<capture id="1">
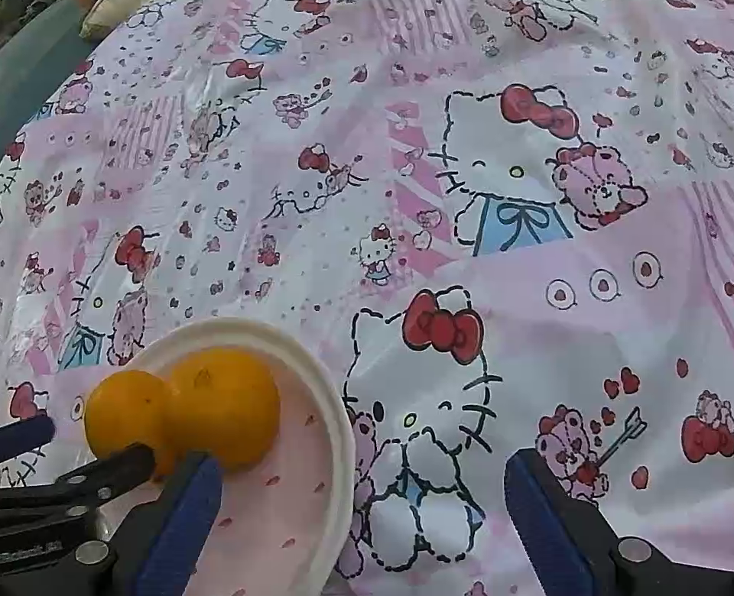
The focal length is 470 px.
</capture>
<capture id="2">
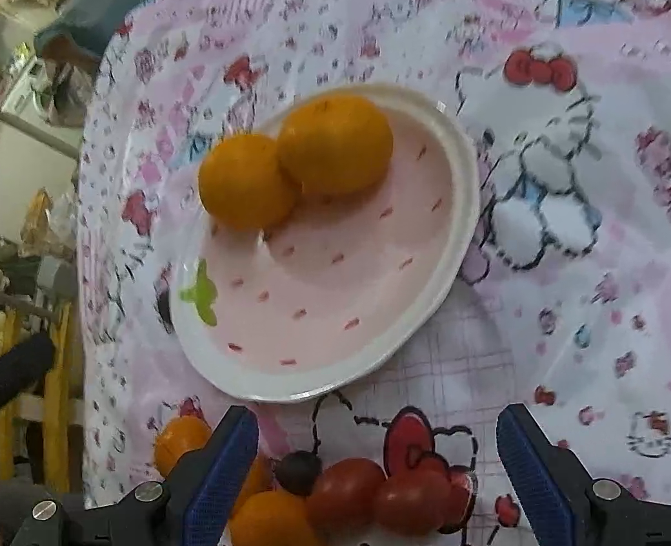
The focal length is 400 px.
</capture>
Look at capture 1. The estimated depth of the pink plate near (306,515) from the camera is 213 millimetres.
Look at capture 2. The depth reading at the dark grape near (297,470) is 175 millimetres.
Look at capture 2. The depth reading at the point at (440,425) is 158 millimetres.
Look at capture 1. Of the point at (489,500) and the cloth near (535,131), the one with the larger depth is the cloth near (535,131).
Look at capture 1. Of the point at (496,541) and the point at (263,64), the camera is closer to the point at (496,541).
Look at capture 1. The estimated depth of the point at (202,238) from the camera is 326 millimetres.
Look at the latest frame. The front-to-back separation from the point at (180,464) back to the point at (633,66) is 59 millimetres.
